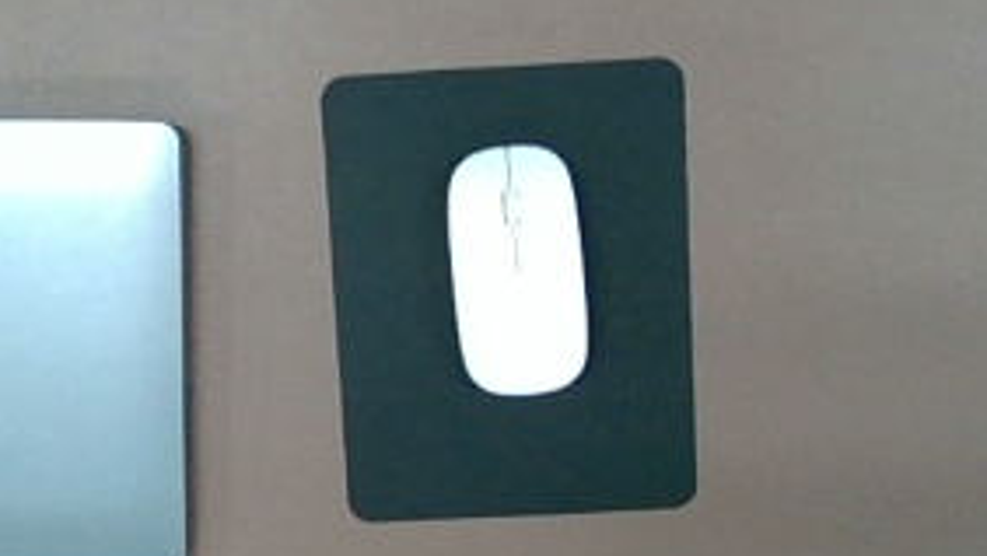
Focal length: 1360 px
Question: How far off is the white mouse from whoever took this picture?
Answer: About 60.1 centimeters.

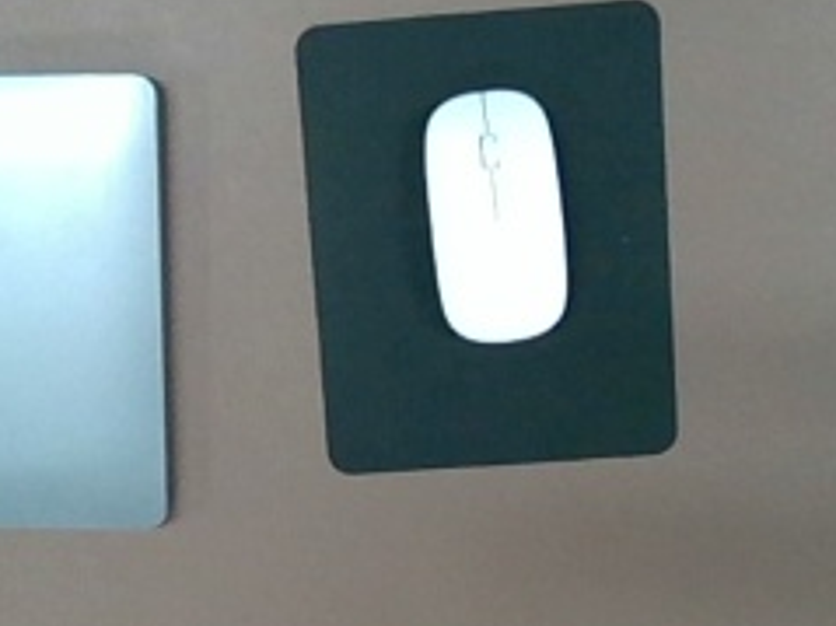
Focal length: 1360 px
Question: How far off is the mouse from whoever took this picture?
Answer: About 59.9 centimeters.

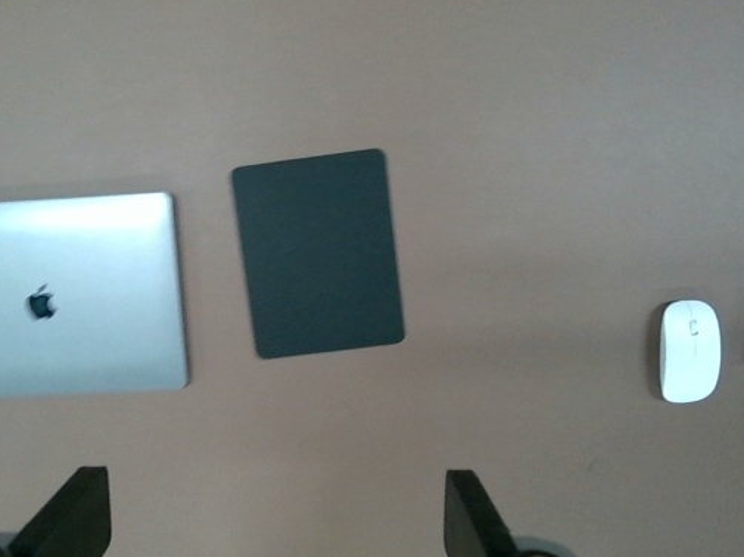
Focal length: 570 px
Question: How far off is the mouse from whoever took this picture?
Answer: About 59.9 centimeters.

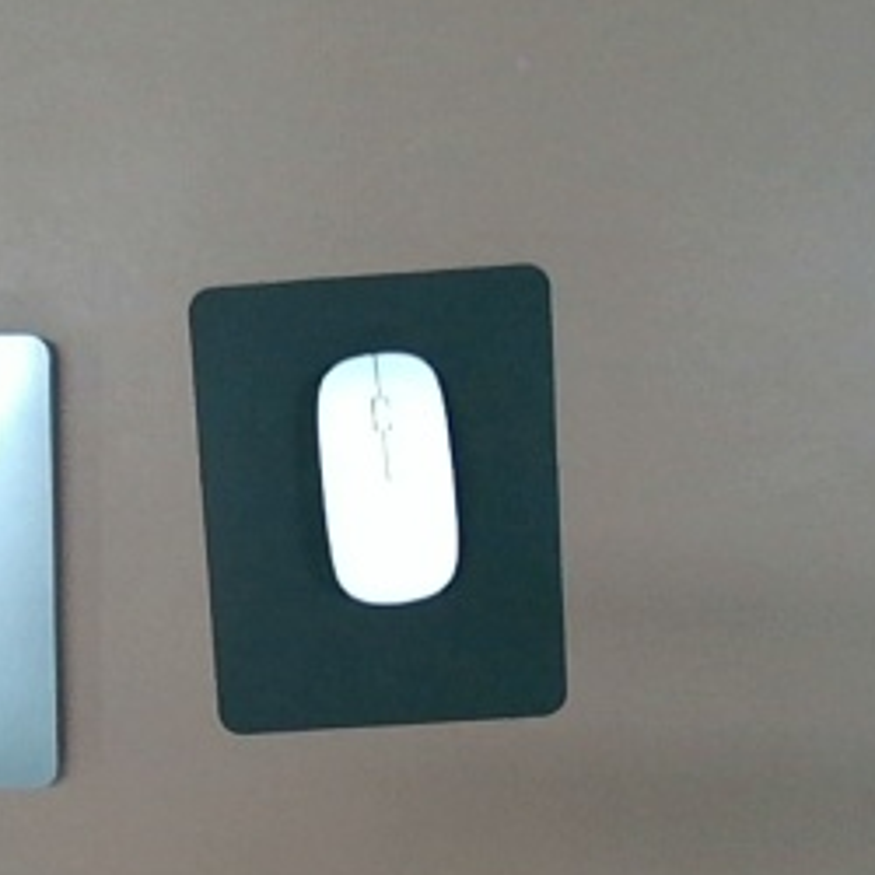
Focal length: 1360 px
Question: How far off is the white mouse from whoever took this picture?
Answer: About 60.2 centimeters.

